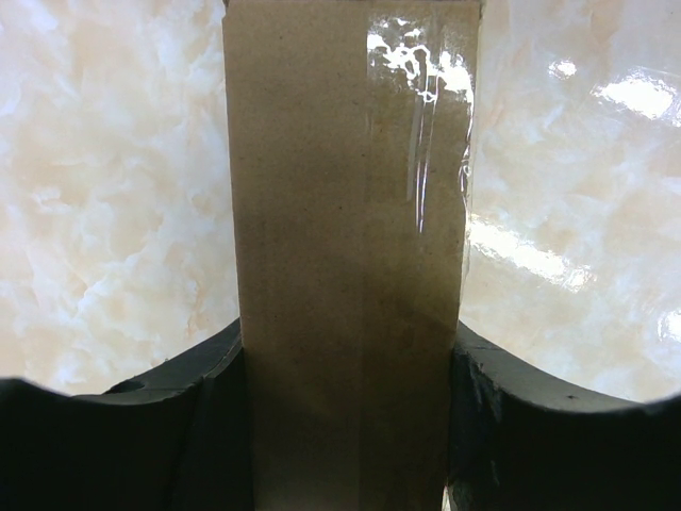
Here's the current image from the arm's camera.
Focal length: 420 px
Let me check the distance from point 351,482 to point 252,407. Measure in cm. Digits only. 3.3
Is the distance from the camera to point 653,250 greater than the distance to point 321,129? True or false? true
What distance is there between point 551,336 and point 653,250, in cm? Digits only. 5.5
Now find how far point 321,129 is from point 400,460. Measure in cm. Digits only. 8.2
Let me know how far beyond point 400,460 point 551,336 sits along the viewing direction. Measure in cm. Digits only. 8.4
